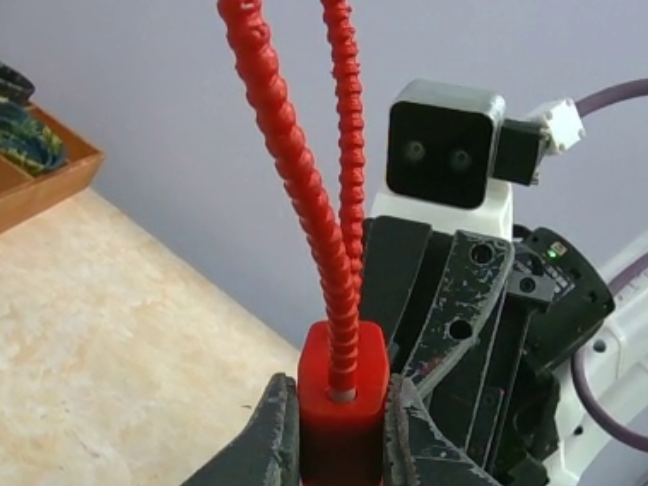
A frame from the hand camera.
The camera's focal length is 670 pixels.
Question: point (70, 19) further from lens than point (450, 373)
Answer: Yes

Question: Work out how far point (17, 230) is from the camera's viewpoint.
Answer: Approx. 61.1 centimetres

Question: How much distance separates the camera from point (476, 65)?
Answer: Approx. 74.2 centimetres

